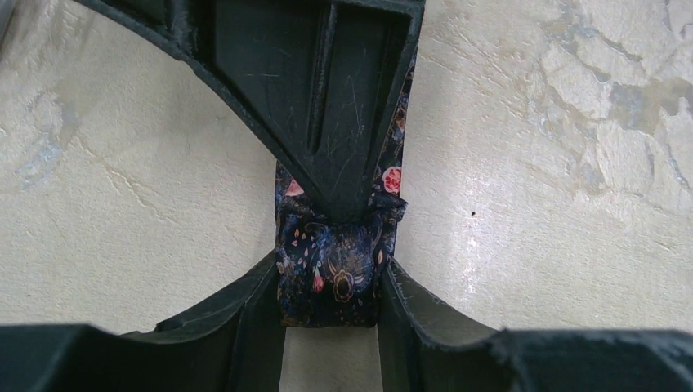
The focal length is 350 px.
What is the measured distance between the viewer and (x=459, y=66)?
17.8 cm

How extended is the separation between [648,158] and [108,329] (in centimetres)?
26.4

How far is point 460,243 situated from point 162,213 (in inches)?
5.39

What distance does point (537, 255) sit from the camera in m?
0.16

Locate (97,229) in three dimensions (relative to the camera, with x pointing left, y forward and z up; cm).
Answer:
(11.3, 15.6, -1.5)

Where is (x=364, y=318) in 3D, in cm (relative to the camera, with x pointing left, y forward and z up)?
(-0.5, 12.6, -4.4)

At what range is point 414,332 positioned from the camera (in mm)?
68

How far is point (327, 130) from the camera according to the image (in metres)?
0.11

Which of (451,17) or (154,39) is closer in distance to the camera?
(154,39)

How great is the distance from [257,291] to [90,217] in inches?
4.41

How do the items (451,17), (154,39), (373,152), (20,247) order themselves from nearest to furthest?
1. (154,39)
2. (373,152)
3. (20,247)
4. (451,17)

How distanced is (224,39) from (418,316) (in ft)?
0.29

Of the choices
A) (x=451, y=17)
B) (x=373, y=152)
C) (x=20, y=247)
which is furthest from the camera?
(x=451, y=17)

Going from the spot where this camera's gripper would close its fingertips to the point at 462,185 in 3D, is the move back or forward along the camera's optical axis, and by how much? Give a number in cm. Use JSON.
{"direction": "forward", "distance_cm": 1.9}

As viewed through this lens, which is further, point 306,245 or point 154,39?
point 306,245

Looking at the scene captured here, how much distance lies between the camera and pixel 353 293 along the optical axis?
4.82 inches

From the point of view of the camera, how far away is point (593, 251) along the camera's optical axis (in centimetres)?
16.4

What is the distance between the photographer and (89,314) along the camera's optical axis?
0.492ft

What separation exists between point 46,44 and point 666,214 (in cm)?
31.2

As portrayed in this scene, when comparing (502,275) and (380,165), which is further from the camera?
(502,275)

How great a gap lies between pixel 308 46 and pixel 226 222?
0.09m

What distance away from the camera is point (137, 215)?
0.16 meters

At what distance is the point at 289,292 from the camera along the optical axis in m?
0.12

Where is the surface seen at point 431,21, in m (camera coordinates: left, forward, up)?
(-0.042, 0.182, 0.091)

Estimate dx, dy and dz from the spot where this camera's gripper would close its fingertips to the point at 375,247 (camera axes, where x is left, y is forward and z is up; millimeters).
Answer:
(-16, -23, 7)

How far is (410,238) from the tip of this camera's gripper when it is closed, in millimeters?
38

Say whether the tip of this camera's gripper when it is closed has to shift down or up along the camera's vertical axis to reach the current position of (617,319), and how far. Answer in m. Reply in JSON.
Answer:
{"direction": "down", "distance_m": 0.031}
